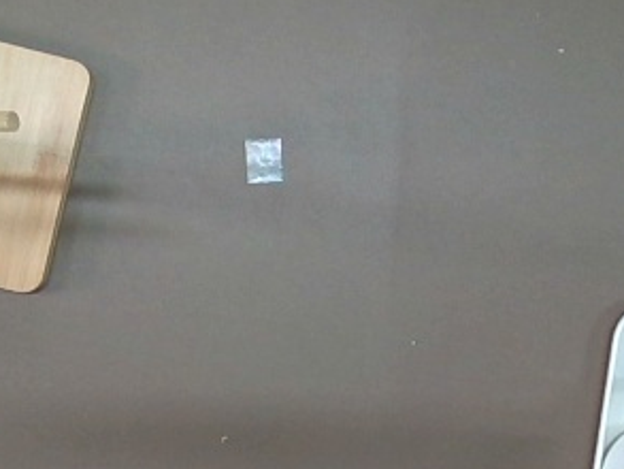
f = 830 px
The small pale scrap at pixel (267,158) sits 22 inches from the camera.
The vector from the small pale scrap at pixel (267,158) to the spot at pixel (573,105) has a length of 8 inches.
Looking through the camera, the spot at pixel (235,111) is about 22 inches away.
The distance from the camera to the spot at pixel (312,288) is 22 inches.
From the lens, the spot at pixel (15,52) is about 22 inches away.
